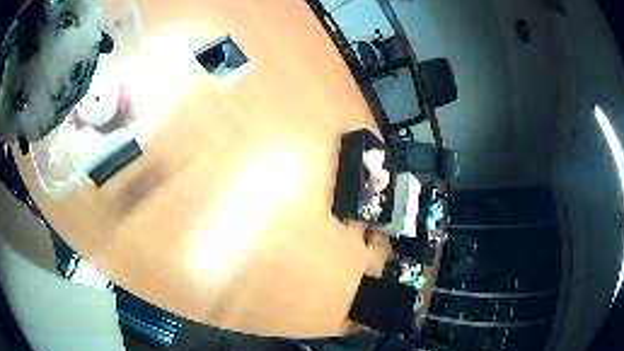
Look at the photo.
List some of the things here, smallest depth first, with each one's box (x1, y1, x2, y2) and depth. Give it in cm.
black office chair: [418, 58, 457, 109]; 81.4 cm
black office chair: [387, 140, 460, 182]; 188.8 cm
black office chair: [356, 29, 411, 80]; 224.7 cm

